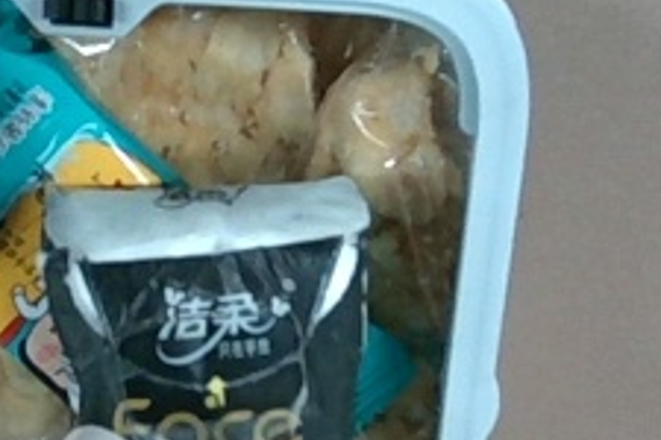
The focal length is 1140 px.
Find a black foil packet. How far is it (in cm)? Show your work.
Position in the image: (204, 303)
Edges: (77, 396), (354, 396)
Span in the image = 354 - 77 = 277 px
Actual span ~ 4.5 cm
Depth = focal length * actual span / span in the image = 1140 * 4.5 / 277 = 18.5 cm
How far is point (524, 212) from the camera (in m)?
0.305
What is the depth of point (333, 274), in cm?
18.0
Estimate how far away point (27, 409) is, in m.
0.234
